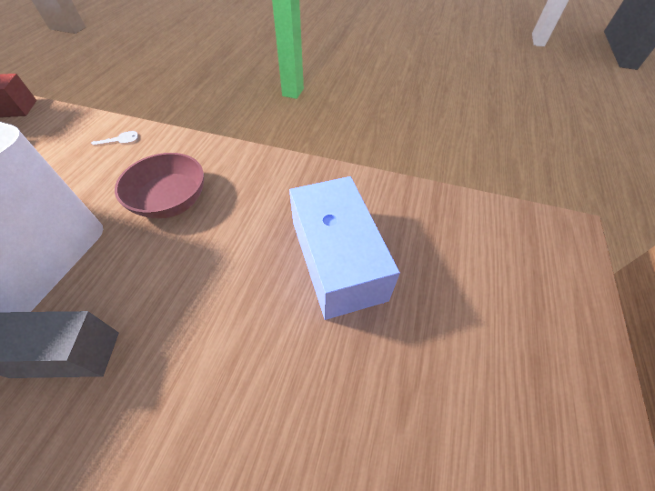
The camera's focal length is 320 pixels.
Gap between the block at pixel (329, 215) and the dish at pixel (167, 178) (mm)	96 mm
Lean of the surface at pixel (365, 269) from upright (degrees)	90°
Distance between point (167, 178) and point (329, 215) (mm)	202 mm
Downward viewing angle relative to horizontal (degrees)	55°
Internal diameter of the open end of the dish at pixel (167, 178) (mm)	80 mm
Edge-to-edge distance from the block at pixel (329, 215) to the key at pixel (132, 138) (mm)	240 mm
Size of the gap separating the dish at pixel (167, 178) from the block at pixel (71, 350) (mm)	107 mm
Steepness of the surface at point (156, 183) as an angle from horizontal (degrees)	2°
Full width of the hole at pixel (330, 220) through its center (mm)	12 mm
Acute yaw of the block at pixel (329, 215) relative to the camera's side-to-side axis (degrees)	73°
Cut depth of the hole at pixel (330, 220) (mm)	4 mm
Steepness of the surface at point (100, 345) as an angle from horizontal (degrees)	90°
